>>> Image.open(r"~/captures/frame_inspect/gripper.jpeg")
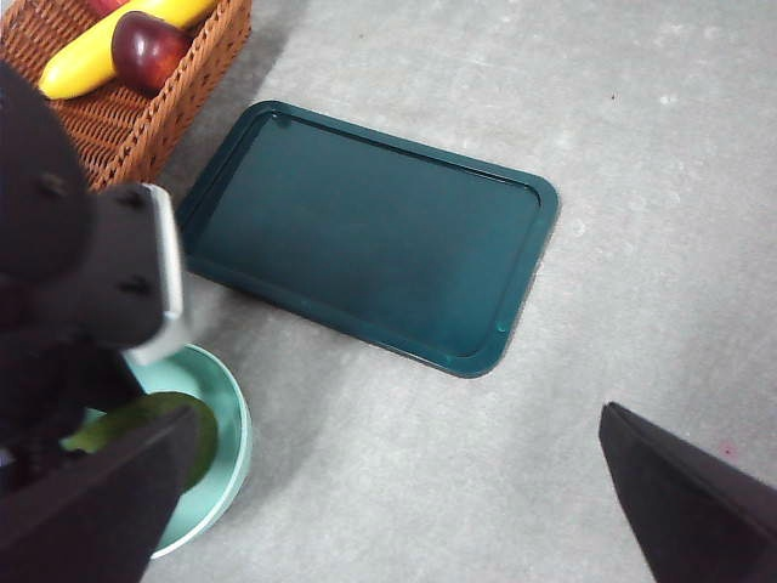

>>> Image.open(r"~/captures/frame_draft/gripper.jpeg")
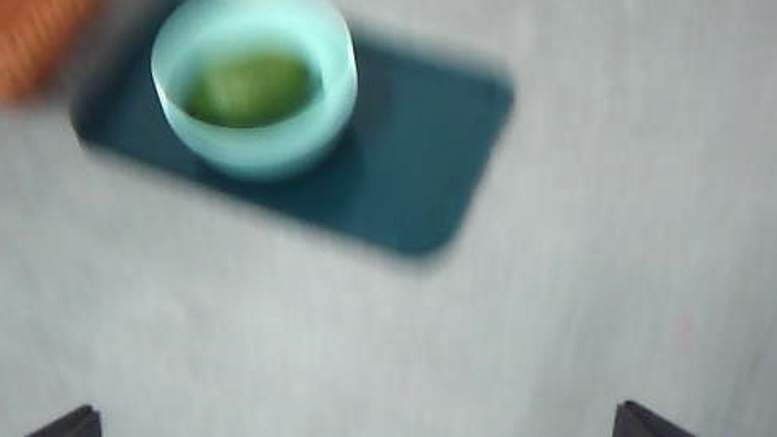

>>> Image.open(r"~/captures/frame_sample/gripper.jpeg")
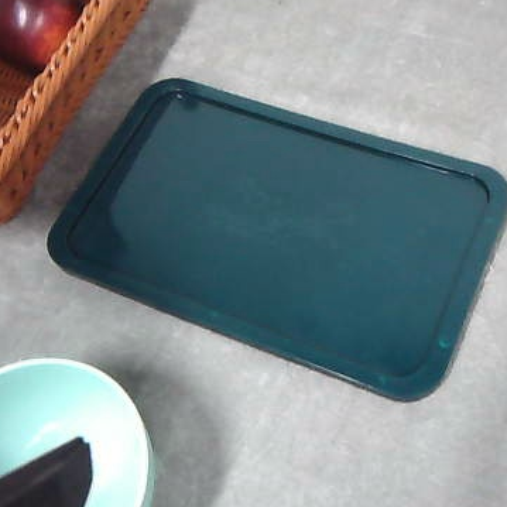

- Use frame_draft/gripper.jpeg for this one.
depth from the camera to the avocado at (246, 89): 433 millimetres
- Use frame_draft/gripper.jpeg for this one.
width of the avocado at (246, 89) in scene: 46 millimetres
